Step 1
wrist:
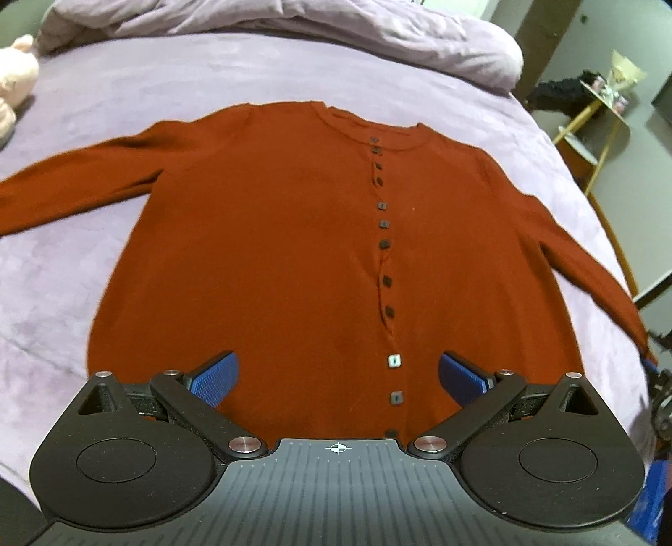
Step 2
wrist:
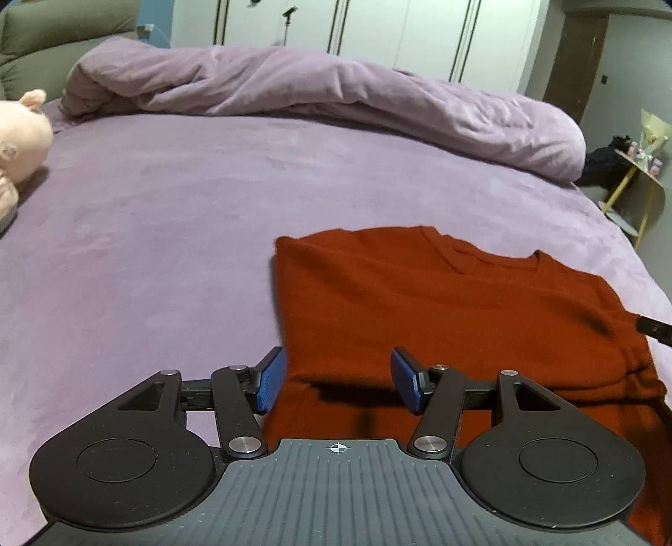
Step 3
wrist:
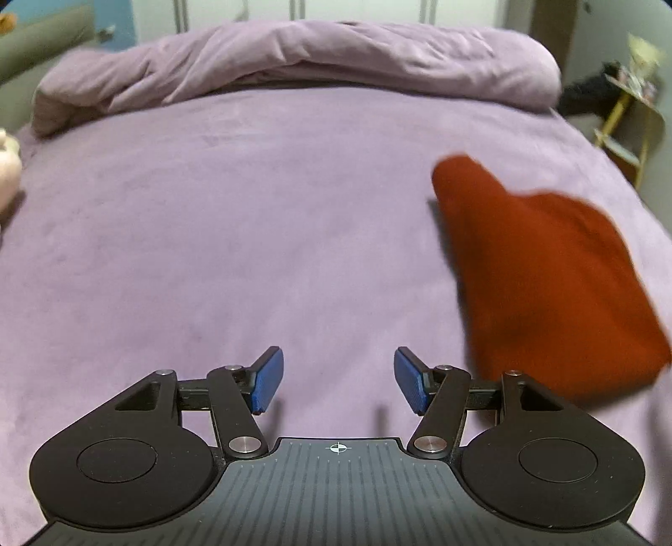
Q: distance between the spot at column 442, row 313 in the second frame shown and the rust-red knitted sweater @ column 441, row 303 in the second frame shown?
1.5 cm
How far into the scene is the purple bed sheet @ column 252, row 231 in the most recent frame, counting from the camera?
30.2 cm
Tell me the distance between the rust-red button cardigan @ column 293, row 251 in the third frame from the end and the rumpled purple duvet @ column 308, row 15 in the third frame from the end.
75.6 cm
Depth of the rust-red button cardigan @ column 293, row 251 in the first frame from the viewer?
27.6 cm
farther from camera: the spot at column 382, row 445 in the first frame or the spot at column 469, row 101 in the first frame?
The spot at column 469, row 101 in the first frame
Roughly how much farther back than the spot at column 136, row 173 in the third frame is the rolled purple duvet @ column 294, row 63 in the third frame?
21.9 cm
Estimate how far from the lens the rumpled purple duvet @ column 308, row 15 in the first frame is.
61.8 cm
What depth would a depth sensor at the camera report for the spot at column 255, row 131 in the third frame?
46.9 cm
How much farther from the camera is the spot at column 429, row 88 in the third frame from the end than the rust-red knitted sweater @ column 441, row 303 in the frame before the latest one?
35.3 cm
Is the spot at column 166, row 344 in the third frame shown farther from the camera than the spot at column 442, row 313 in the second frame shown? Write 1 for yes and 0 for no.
0
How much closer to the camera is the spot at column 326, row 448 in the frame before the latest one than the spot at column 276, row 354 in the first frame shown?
16.1 cm
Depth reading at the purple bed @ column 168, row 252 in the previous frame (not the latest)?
27.8 cm
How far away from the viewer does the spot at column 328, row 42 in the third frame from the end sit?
68.8 cm
